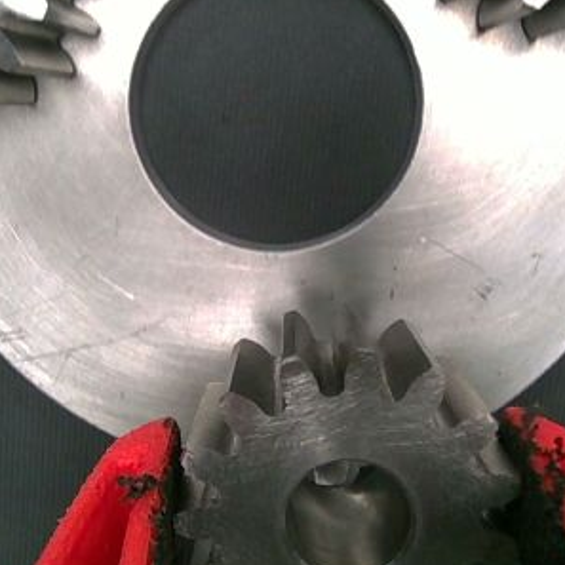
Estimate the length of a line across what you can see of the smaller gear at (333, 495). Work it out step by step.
True size ≈ 3.5 cm
Endpoints: (188, 483), (489, 509)
Size in the image = √((489 − 188)² + (509 − 483)²) = 302 px
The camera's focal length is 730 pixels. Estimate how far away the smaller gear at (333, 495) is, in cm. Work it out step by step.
Distance = focal length × true size ÷ size in the image = 730 × 3.5 ÷ 302 = 8.5 cm
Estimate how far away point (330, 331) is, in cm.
13.4
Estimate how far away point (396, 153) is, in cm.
13.2
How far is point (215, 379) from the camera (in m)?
0.136
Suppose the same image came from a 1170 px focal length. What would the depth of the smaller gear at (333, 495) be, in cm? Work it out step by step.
Distance = focal length × true size ÷ size in the image = 1170 × 3.5 ÷ 302 = 13.6 cm
